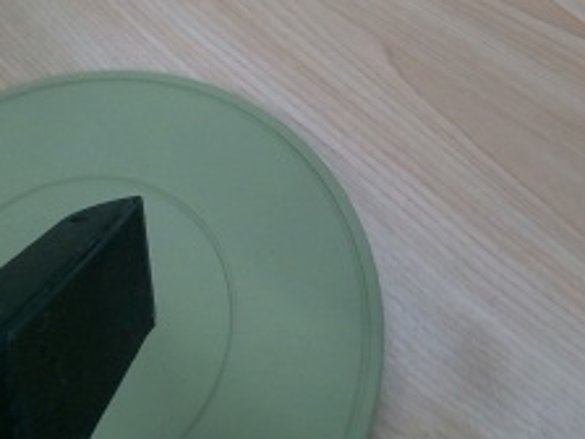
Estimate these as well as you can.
Question: Which is nearer to the camera, would you say: the spot at pixel x=549, y=158 or the spot at pixel x=301, y=432?
Answer: the spot at pixel x=301, y=432

Question: Which is nearer to the camera, would you say: the spot at pixel x=152, y=346 or the spot at pixel x=395, y=129?
Answer: the spot at pixel x=152, y=346

Question: Which is nearer to the camera, would you say: the spot at pixel x=275, y=45 or the spot at pixel x=447, y=252?
Answer: the spot at pixel x=447, y=252

Question: Please report the distance between the lens and the spot at pixel x=351, y=338. Use mm. No need to be exact.
Answer: approx. 151mm

Question: I need the actual distance from the spot at pixel x=447, y=252 to the spot at pixel x=301, y=432, not the on-screen one. Use mm. No need to be exact.
Answer: approx. 66mm

